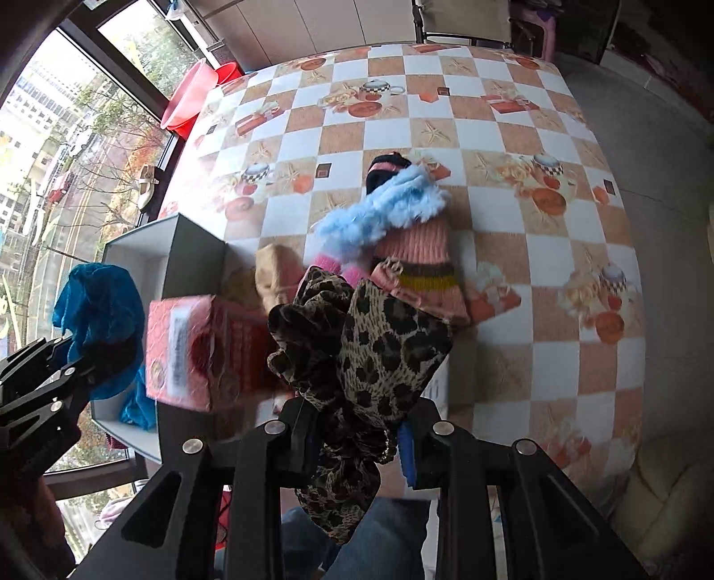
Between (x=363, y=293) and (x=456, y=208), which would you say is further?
(x=456, y=208)

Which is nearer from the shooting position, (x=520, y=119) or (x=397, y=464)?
(x=397, y=464)

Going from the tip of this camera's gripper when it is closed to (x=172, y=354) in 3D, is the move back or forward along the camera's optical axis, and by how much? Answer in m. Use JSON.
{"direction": "forward", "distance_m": 0.031}

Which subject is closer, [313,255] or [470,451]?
[470,451]

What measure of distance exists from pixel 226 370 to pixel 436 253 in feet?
0.71

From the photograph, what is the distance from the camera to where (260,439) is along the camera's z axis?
0.07m

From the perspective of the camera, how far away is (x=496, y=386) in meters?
0.25

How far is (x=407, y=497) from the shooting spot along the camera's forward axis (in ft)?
0.80

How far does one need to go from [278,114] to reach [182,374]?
1.440ft

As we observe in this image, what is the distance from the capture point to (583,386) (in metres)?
0.23

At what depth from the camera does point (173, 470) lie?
0.05 m

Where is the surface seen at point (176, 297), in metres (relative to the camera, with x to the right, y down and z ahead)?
(-0.202, -0.008, 0.255)

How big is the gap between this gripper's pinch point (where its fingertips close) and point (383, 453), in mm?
38

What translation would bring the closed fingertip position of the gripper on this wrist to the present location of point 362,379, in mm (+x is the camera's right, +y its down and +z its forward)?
(0, -13, -44)

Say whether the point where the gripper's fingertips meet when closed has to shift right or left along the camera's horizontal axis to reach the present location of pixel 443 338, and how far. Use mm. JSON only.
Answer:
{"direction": "right", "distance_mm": 24}

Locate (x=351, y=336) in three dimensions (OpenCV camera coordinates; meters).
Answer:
(-0.003, 0.010, 0.088)

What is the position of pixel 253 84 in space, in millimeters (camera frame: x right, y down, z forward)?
(-227, -468, 413)

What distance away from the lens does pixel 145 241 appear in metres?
0.30

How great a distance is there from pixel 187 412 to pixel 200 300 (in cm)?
17.9

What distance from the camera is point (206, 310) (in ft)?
0.53

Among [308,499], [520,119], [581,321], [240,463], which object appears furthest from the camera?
[520,119]

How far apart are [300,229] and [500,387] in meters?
0.29

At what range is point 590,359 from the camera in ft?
0.76

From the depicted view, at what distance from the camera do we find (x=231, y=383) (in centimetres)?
17.5

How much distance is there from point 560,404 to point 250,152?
1.836ft

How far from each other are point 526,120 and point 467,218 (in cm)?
22.5

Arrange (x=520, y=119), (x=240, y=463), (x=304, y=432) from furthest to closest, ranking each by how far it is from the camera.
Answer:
(x=520, y=119), (x=304, y=432), (x=240, y=463)
